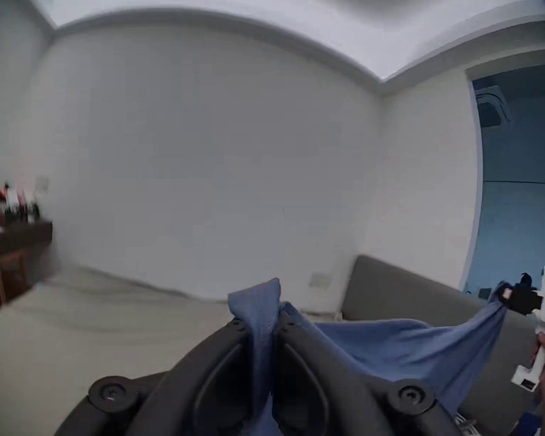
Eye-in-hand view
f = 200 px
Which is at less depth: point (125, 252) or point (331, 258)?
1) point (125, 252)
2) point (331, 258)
1) point (125, 252)
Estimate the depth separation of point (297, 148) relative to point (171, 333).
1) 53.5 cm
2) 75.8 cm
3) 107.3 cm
1) 53.5 cm
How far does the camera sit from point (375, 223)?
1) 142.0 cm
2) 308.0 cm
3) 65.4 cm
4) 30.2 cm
1) 142.0 cm
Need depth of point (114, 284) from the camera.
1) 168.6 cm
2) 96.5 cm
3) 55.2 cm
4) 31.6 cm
2) 96.5 cm
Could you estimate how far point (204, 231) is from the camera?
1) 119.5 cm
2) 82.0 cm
1) 119.5 cm
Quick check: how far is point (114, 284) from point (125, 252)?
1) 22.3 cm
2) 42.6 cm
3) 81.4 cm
1) 22.3 cm
